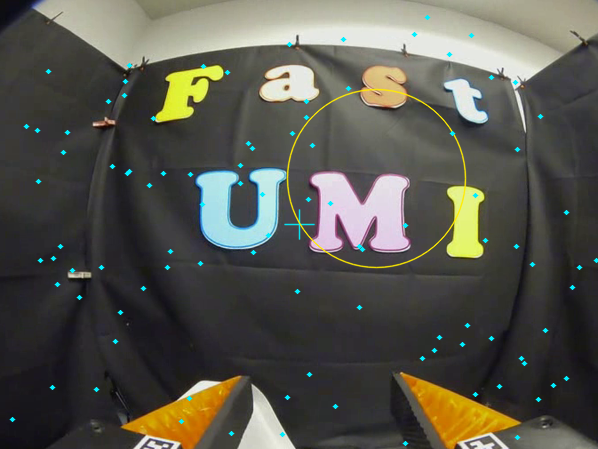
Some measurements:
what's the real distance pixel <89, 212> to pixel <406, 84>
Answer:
145.9 cm
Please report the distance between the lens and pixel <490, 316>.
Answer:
90.5 cm
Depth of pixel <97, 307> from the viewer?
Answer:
95.7 cm
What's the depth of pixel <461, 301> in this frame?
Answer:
91.5 cm
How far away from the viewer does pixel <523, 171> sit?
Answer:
95.1 cm
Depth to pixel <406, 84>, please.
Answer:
104.0 cm
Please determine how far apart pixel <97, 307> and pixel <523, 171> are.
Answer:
191.0 cm
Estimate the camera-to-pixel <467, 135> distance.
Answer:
99.5 cm
